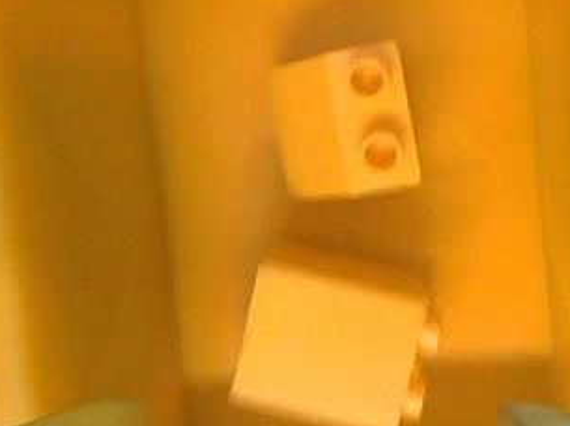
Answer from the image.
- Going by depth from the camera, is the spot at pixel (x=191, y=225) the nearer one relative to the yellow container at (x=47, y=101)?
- No.
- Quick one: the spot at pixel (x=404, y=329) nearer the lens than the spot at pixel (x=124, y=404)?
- No.
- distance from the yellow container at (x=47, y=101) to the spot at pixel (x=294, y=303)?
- 6.7 centimetres.
